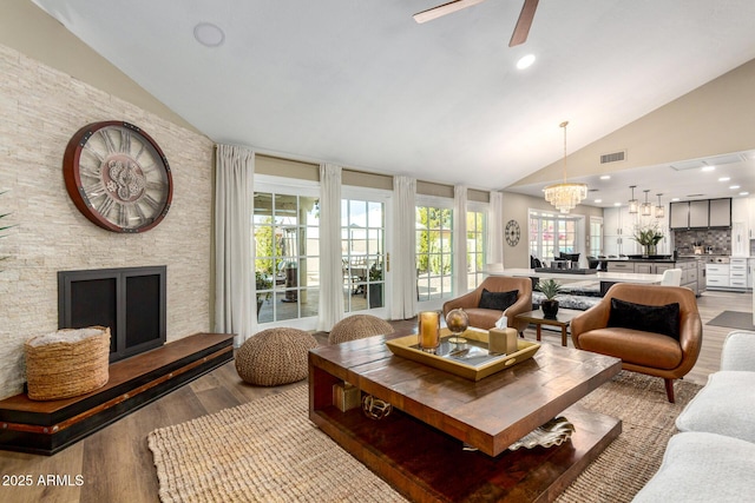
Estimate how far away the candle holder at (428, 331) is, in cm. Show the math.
Opposite edges: (429, 311), (429, 351)
Real span ≈ 23.4 cm
Span in the image = 351 − 311 = 40 px
Focal length ≈ 350 px
Distance from the camera = focal length × real span ÷ span in the image = 350 × 23.4 ÷ 40 = 204.7 cm
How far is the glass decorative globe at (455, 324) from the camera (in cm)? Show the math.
Opposite edges: (455, 308), (460, 343)
Real span ≈ 21.7 cm
Span in the image = √((460 − 455)² + (343 − 308)²) = 35 px
Distance from the camera = focal length × real span ÷ span in the image = 350 × 21.7 ÷ 35 = 217.0 cm
